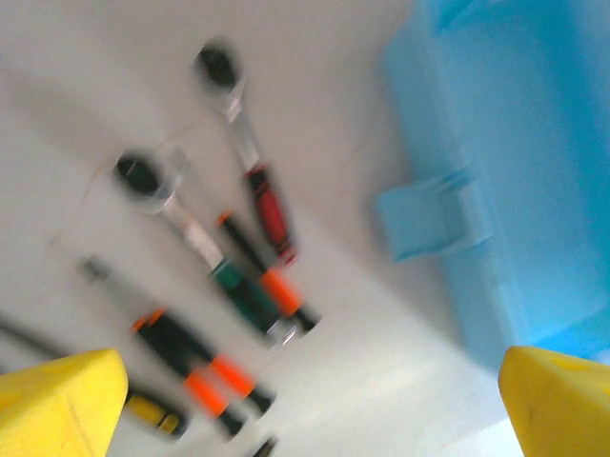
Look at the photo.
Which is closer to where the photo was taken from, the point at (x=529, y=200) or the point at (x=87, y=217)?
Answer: The point at (x=87, y=217) is closest.
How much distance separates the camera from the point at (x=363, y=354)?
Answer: The camera is 266 millimeters from the point at (x=363, y=354).
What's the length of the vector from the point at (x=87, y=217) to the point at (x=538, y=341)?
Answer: I'd say 338 millimeters.
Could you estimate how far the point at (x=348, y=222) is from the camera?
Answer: Looks like 264 millimeters.
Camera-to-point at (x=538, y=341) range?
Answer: 293 millimeters from the camera.
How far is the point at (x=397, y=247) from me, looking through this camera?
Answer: I'd say 258 millimeters.
